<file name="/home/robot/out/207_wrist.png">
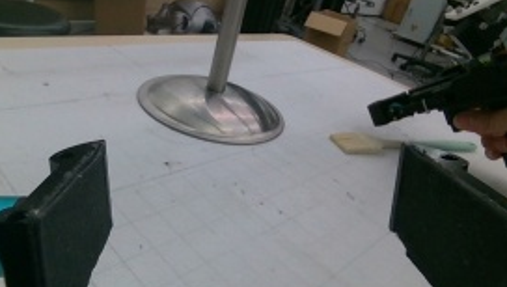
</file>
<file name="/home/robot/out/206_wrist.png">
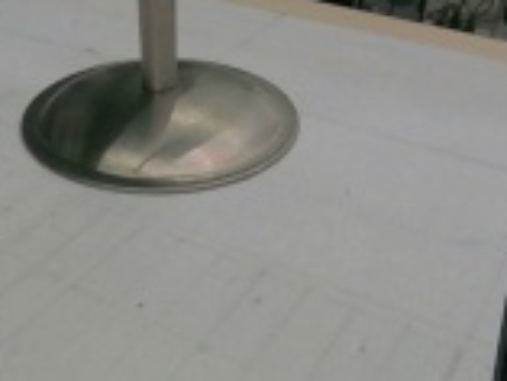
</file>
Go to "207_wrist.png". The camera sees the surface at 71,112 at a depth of 32.5 centimetres.
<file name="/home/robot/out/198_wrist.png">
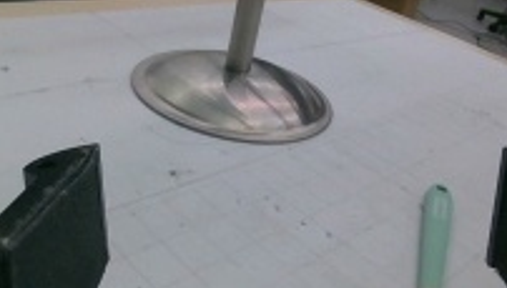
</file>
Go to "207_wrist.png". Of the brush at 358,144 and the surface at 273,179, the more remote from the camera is the brush at 358,144.
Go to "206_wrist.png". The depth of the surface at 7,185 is 32.0 centimetres.
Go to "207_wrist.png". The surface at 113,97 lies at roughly 36.7 centimetres from the camera.
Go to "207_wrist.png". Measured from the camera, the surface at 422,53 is 387.5 centimetres away.
